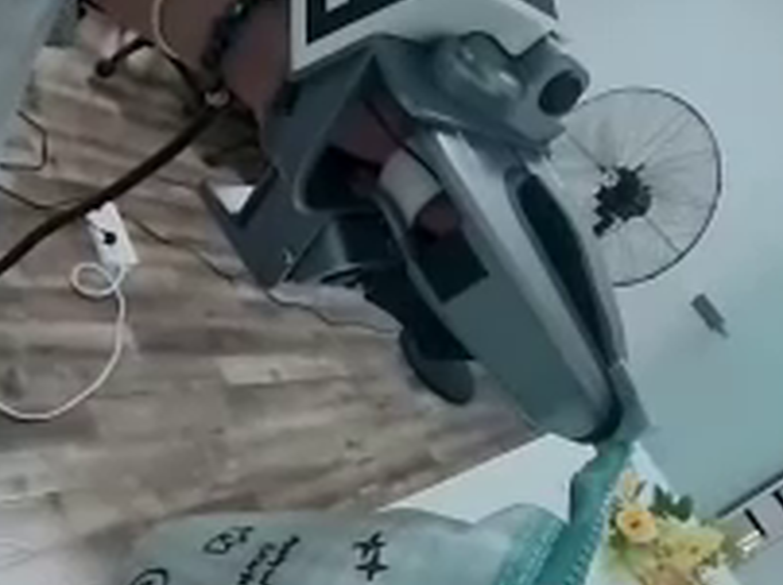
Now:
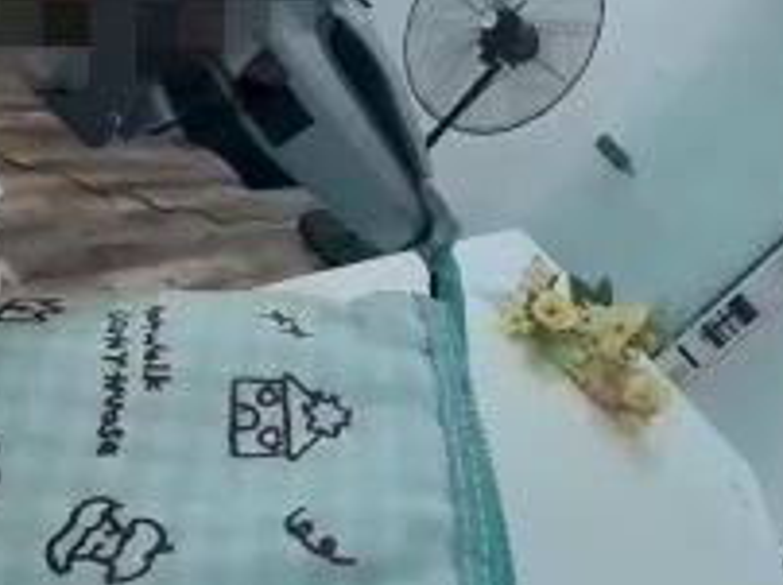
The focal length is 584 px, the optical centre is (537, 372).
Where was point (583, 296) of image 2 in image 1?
[664, 508]
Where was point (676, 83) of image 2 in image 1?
[778, 253]
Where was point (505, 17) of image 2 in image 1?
[625, 177]
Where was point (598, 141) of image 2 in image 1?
[694, 300]
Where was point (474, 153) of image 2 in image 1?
hidden
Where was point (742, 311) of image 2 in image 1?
out of view
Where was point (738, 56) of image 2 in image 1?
out of view
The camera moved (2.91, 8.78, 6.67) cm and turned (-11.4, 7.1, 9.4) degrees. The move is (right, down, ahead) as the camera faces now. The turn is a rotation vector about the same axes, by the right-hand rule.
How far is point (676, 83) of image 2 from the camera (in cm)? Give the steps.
Same point in image 1: (778, 253)
Lens distortion: too large to triangulate
Depth ≈ 241.4 cm
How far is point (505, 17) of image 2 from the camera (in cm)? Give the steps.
Same point in image 1: (625, 177)
Lens distortion: too large to triangulate
Depth ≈ 187.7 cm
